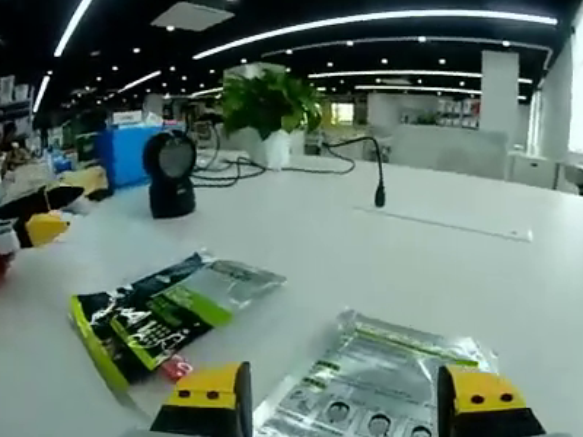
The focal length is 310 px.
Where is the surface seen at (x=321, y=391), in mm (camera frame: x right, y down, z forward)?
(12, 94, 150)

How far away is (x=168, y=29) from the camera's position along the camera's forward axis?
4.050 meters

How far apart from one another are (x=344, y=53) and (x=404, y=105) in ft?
5.049

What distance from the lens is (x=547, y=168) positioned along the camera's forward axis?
1910 millimetres

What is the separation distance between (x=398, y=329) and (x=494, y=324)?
8.0cm

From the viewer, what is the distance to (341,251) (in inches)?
13.46

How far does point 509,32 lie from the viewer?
3155 mm

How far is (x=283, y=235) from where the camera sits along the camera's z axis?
395 millimetres

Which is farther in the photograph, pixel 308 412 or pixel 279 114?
pixel 279 114

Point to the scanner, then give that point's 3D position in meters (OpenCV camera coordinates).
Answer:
(172,174), at (-0.191, -0.069, 0.463)

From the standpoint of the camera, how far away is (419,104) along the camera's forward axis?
4.910 meters

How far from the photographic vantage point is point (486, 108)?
4.132 m

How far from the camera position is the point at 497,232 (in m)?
0.374

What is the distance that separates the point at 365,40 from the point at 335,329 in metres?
5.523

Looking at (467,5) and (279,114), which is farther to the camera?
(467,5)

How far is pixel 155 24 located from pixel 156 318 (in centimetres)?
488.0

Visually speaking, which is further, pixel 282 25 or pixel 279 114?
pixel 282 25

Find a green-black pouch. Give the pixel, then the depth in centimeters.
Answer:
(158, 312), 20.5 centimeters

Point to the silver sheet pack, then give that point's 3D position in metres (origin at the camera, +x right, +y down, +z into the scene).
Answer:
[362,421], at (0.029, 0.099, 0.124)

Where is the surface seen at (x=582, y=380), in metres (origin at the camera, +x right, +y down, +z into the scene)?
(0.177, 0.108, 0.109)
